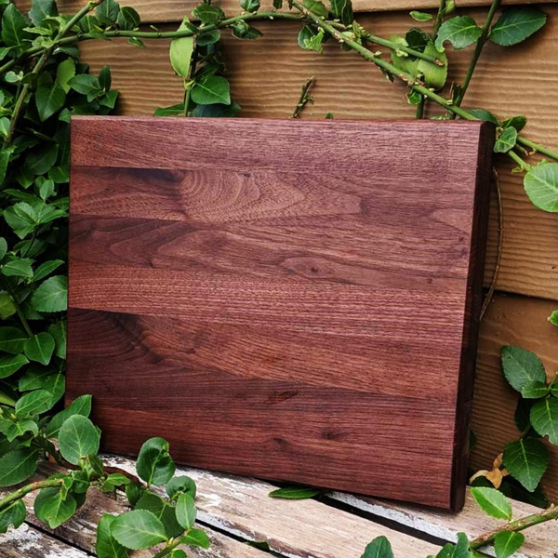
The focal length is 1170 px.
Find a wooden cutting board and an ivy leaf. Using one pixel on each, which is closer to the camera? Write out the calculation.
Wooden cutting board: pixel (283, 296), depth: about 96.5 cm
Ivy leaf: pixel (182, 52), depth: about 108.8 cm
Comparison: 96.5 < 108.8
Closer to the camera: wooden cutting board
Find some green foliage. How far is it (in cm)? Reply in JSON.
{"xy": [492, 502], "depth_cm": 87.2}
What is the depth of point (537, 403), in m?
0.97
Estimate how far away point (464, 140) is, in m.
0.91
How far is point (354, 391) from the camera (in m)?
0.95
